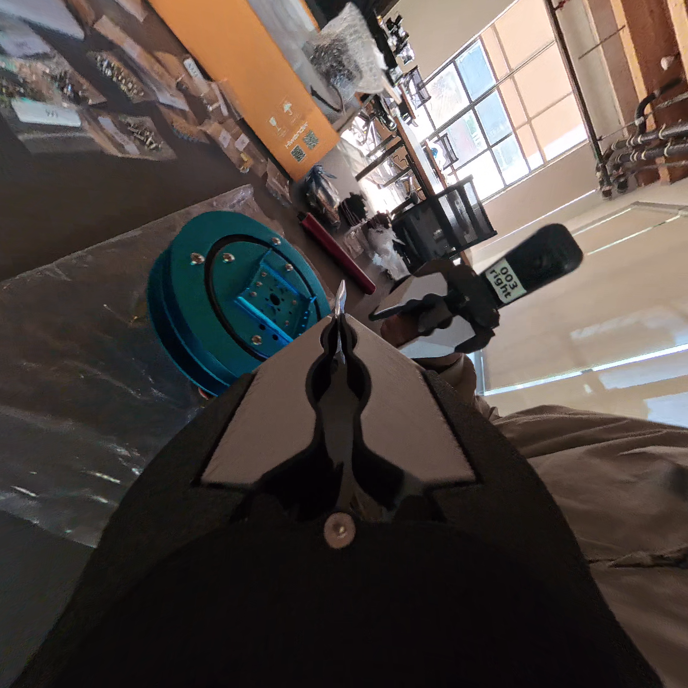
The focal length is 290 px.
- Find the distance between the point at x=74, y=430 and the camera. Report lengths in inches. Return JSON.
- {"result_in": 5.6}
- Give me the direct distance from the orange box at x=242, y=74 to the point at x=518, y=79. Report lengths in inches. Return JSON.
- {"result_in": 255.5}
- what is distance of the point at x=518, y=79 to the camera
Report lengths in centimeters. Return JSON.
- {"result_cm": 461.6}
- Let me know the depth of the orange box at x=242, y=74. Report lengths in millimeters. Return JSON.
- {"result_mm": 336}
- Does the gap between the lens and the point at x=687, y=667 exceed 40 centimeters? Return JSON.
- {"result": false}
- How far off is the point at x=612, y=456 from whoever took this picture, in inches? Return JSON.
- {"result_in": 14.0}
